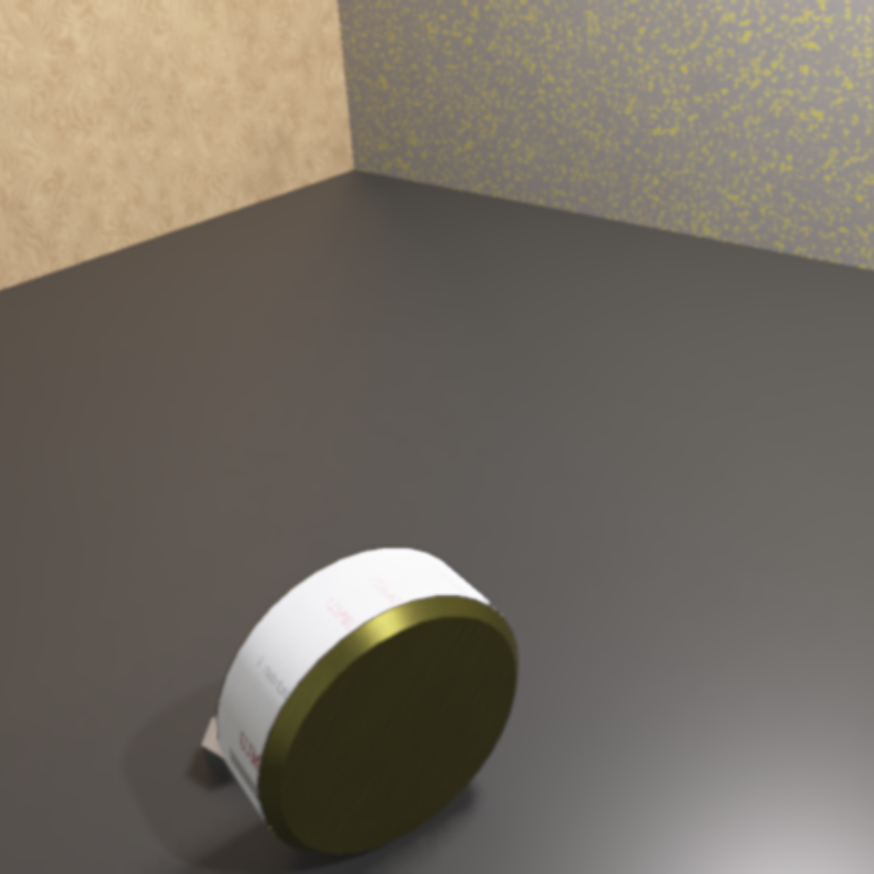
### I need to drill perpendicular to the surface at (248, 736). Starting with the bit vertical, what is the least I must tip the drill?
68°

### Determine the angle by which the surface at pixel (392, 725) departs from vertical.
0°

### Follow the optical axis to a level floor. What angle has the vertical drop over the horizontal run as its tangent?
30°

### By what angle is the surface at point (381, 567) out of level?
13°

